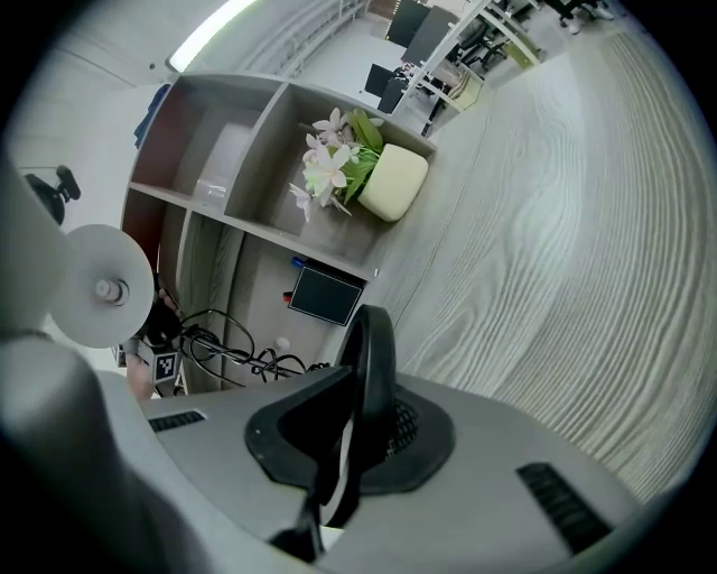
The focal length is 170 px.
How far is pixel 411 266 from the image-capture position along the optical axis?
18.6 centimetres

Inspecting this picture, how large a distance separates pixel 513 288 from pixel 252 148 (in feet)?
1.163

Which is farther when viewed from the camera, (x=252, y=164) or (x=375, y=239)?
(x=375, y=239)

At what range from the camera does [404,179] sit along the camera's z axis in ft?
0.755

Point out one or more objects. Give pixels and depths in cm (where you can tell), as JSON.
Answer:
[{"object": "dark flat panel", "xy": [324, 295], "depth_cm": 30.8}, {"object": "cream pot", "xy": [392, 183], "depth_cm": 23.3}, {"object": "white round disc", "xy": [105, 285]}]

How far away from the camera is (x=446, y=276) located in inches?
5.12

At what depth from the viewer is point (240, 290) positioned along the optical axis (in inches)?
15.21

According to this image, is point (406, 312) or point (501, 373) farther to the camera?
point (406, 312)

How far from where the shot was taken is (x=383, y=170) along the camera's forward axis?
22.5 centimetres

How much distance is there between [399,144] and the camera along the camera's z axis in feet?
0.802

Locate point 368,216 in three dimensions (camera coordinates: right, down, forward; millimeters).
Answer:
(19, -171, 386)

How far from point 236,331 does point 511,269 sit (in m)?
0.569

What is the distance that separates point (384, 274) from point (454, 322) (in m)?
0.155

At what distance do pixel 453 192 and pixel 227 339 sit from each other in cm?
61.2

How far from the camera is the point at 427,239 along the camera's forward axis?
0.576 feet

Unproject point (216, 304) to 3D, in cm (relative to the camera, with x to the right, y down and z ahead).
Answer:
(-38.2, 4.2, 37.2)

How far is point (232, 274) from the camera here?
1.184 feet

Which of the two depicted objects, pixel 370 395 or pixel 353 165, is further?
pixel 353 165
